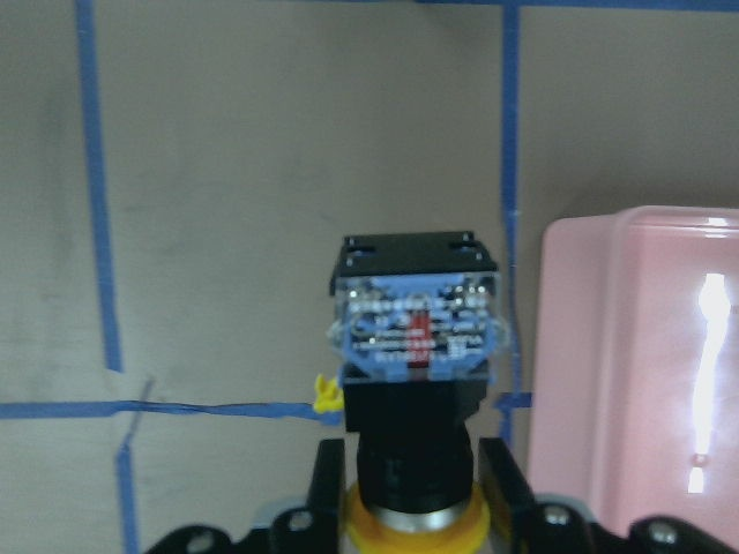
point (635, 526) depth estimate	10.7 cm
point (144, 245) observed depth	31.0 cm
point (102, 358) depth value	31.8 cm
lens-to-point (546, 44) distance	30.6 cm
